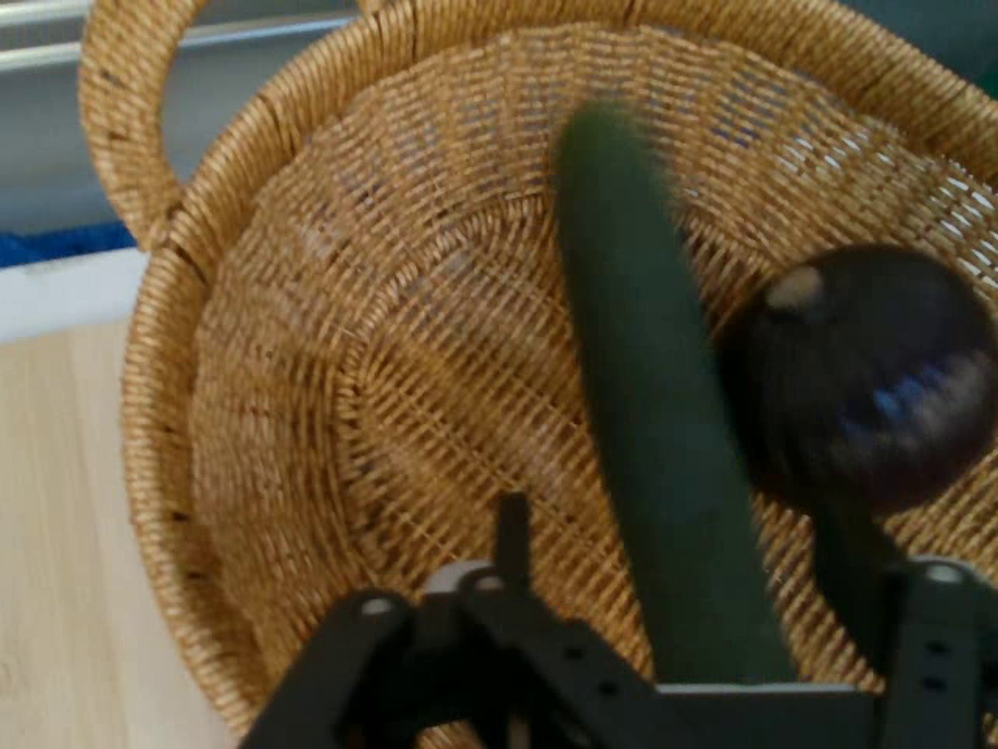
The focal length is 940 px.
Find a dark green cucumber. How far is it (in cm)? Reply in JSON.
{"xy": [655, 422], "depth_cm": 25.5}
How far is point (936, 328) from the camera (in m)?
0.250
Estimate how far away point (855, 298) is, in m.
0.257
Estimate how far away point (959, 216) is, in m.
0.309
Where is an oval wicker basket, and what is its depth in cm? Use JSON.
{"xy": [314, 390], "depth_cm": 29.8}
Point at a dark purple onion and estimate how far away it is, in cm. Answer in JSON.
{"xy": [874, 390], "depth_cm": 24.7}
